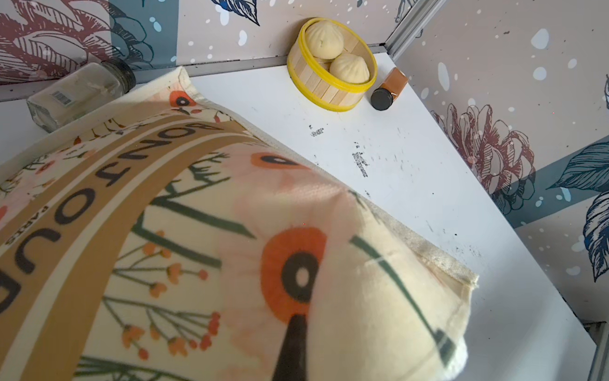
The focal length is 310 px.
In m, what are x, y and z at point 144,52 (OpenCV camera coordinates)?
(-0.233, -0.189, 0.439)

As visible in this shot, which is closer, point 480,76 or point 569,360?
point 569,360

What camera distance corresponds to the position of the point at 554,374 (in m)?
0.55

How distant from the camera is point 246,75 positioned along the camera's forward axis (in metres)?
0.52

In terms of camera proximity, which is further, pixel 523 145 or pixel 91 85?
pixel 523 145

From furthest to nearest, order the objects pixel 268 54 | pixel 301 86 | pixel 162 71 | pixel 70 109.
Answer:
pixel 268 54 > pixel 301 86 > pixel 162 71 > pixel 70 109

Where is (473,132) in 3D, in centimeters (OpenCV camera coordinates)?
(40.6, -13.3, 73.5)

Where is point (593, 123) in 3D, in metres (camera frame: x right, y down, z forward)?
(0.535, -0.117, 0.562)

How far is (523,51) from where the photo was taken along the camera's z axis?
602 mm

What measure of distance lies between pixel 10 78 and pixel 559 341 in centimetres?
91.7

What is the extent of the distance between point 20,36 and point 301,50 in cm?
37.0

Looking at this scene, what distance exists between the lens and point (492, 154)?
28.47 inches

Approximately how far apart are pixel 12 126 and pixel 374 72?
0.53 metres

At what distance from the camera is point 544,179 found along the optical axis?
66.1cm

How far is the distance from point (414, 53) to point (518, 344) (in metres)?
0.62

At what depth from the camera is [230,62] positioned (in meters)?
0.53

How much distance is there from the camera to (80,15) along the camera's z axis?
35.2cm

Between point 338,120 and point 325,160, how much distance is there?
0.318 feet

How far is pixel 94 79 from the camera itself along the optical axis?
1.153ft

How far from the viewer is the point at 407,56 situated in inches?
31.43

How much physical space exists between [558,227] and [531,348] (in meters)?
0.27

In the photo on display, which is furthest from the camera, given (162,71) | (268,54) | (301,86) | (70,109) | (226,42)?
(268,54)

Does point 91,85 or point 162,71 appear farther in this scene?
point 162,71
